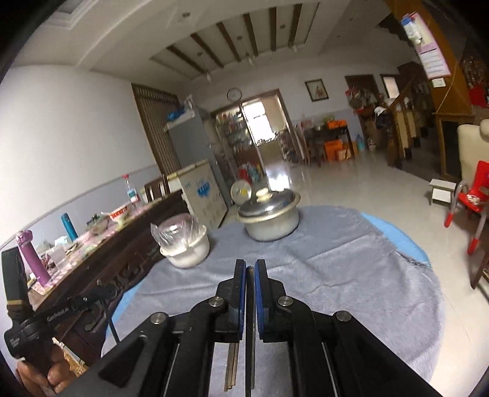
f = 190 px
Hit the grey cloth located at column 336, row 264 from its left side, as seen in the image: would it move toward the picture's middle?
No
Scanning this image left to right, as in English, would you reach the grey cloth located at column 336, row 264 after or before the centre?
After
